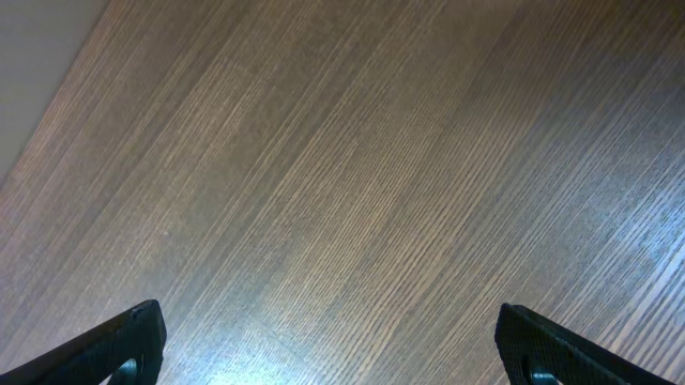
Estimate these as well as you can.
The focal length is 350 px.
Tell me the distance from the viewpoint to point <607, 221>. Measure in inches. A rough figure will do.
That's 9 inches.
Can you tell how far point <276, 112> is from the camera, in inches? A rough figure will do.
It's roughly 12 inches from the lens.
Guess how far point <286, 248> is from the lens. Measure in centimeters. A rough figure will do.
Somewhere near 28 centimeters.
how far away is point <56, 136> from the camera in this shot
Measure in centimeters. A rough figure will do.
Around 34 centimeters.
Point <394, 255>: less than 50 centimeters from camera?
yes
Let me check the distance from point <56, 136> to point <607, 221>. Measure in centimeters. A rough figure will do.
Roughly 48 centimeters in a straight line.
